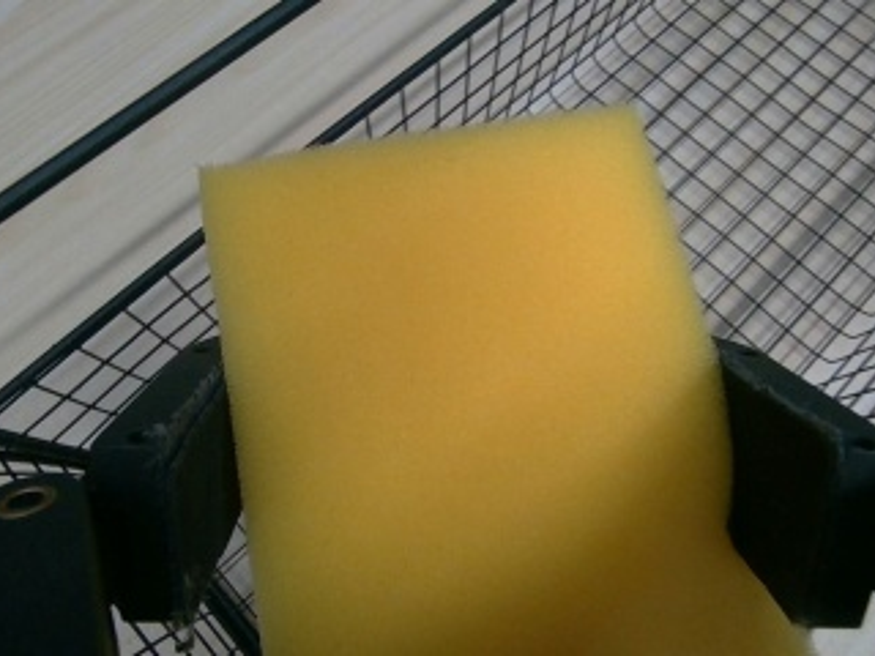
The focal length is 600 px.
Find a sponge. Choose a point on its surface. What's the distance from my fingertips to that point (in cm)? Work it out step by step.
Where the fingertips would meet: pixel (463, 367), depth ≈ 11.4 cm
Sponge: pixel (474, 389), depth ≈ 7.8 cm
Forward = object depth - fingertip depth = 7.8 - 11.4 = -3.6 cm
Right of the fingertips ≈ -0.2 cm
Down from the fingertips ≈ 0.1 cm
Total distance = √(forward² + right² + down²) = √((-3.6)² + (-0.2)² + 0.1²) = 3.6 cm
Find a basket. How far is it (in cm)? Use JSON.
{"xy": [813, 102], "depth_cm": 24.2}
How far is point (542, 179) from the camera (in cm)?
8.4
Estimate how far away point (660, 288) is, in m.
0.08
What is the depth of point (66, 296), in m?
0.22
